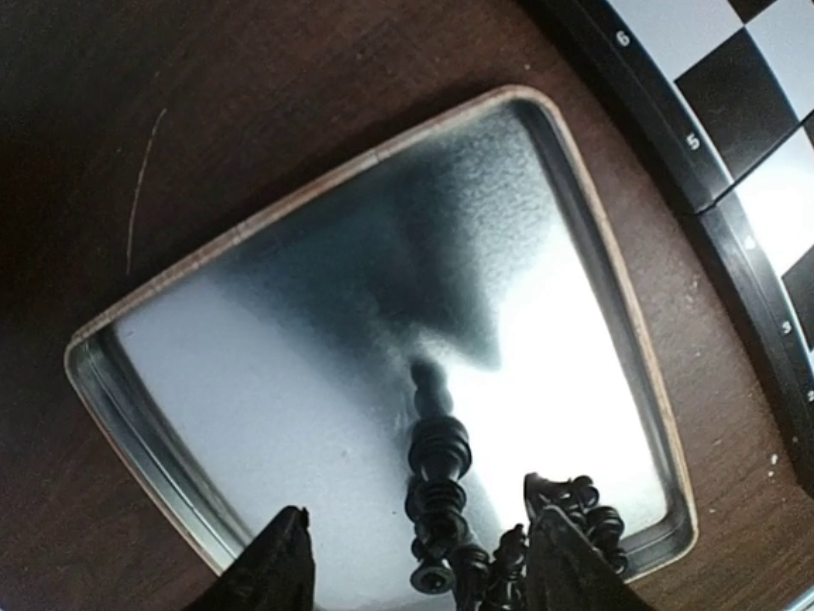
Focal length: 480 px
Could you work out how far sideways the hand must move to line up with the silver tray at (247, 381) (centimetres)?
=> Left by 5.5 centimetres.
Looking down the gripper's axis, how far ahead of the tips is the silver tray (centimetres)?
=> Approximately 5.4 centimetres.
